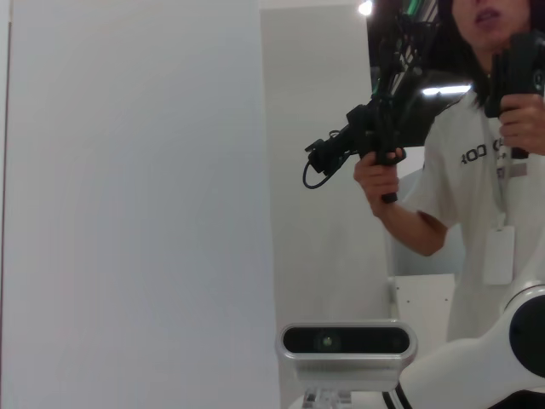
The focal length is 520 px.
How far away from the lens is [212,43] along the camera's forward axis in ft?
2.849

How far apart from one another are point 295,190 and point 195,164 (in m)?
1.012

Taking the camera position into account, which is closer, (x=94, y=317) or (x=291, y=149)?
(x=94, y=317)

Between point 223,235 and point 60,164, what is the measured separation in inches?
10.91

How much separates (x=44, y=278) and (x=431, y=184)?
77.0 centimetres

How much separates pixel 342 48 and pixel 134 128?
1.353 meters

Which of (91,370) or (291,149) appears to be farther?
(291,149)

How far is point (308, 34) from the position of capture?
6.621 ft

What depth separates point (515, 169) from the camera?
38.23 inches

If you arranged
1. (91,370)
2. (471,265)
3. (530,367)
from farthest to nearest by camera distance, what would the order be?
(471,265)
(91,370)
(530,367)

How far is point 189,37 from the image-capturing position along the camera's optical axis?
86.8 cm

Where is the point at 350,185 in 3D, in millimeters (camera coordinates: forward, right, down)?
(1800, 290, -75)

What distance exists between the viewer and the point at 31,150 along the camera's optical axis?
81.3cm

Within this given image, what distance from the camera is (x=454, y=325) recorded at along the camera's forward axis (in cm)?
106.0

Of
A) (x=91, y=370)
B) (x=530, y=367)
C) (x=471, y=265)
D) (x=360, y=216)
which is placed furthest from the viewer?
(x=360, y=216)

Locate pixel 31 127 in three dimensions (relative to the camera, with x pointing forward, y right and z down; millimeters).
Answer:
(820, -369, -125)

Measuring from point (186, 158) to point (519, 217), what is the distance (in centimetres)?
60.6

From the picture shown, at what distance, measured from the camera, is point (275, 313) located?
31.20 inches

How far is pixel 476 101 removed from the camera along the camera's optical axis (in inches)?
41.72

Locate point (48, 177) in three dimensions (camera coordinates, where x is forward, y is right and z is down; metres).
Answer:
(0.807, -0.336, -0.045)

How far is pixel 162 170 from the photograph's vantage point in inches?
32.36

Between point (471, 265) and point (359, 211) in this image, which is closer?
point (471, 265)

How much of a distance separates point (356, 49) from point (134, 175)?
1.404 meters
